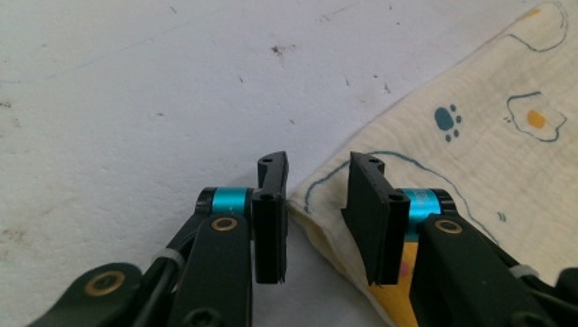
Please report the distance between the lens and pixel <70, 132>. A rough figure will do.

around 0.11 m

Estimate depth: pixel <359, 281>. A rough figure will do.

around 0.09 m

Give me the depth of pixel <33, 57>. A rough figure will do.

around 0.12 m

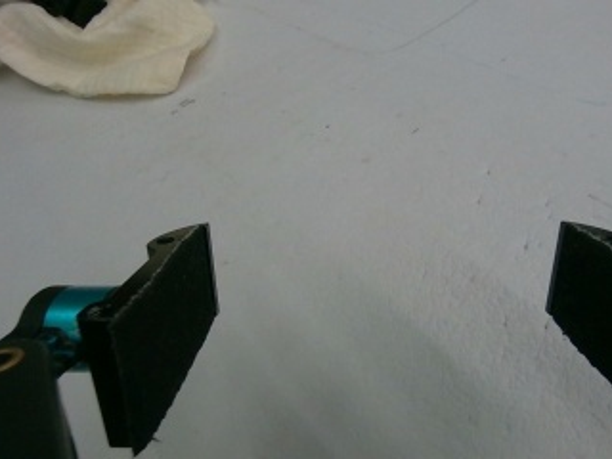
Please report the distance between the lens and pixel <165, 73>. A rough figure will do.

around 0.25 m

Estimate depth: pixel <119, 199>. A rough figure will do.

around 0.19 m

Give me the depth of pixel <16, 44>. A rough figure will do.

around 0.26 m

